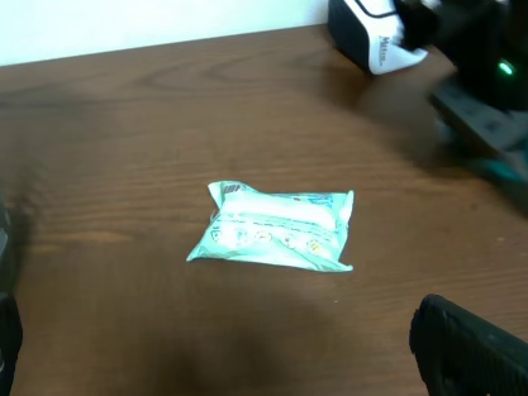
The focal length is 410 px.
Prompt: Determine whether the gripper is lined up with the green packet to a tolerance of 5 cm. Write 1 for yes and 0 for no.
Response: 0

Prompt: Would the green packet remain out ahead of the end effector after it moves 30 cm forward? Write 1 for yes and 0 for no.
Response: 0

